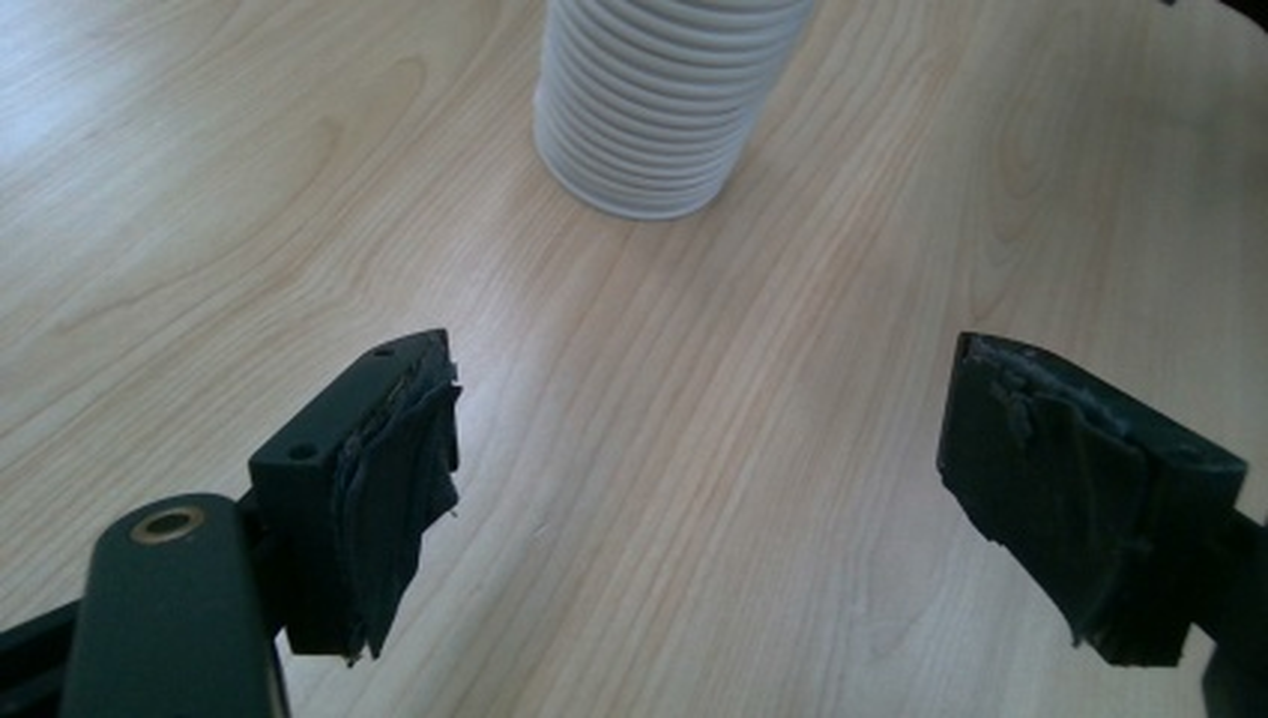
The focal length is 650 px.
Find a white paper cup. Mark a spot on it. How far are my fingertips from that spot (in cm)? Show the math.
Where the fingertips would meet: pixel (691, 370), depth ~ 11.2 cm
White paper cup: pixel (662, 67), depth ~ 16.8 cm
Ahead = object depth - fingertip depth = 16.8 - 11.2 = 5.6 cm
Right of the fingertips ~ -0.2 cm
Down from the fingertips ~ -7.8 cm
Distance = sqrt(ahead**2 + right**2 + down**2) = sqrt(5.6**2 + (-0.2)**2 + (-7.8)**2) = 9.6 cm
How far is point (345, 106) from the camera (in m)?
0.22
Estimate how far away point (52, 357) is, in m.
0.16
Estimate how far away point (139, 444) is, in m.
0.16
